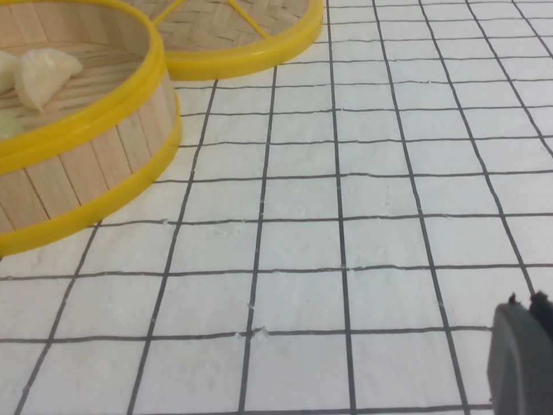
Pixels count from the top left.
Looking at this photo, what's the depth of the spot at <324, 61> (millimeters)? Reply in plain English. The spot at <324, 61> is at a depth of 459 mm.
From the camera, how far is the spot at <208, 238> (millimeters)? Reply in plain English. The spot at <208, 238> appears at a camera distance of 306 mm.
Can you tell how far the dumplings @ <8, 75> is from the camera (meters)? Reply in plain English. The camera sees the dumplings @ <8, 75> at a depth of 0.388 m.
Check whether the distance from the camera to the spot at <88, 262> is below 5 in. nope
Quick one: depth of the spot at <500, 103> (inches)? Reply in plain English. Along the camera's viewing axis, the spot at <500, 103> is 15.3 in out.
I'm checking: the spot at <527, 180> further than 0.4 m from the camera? nope
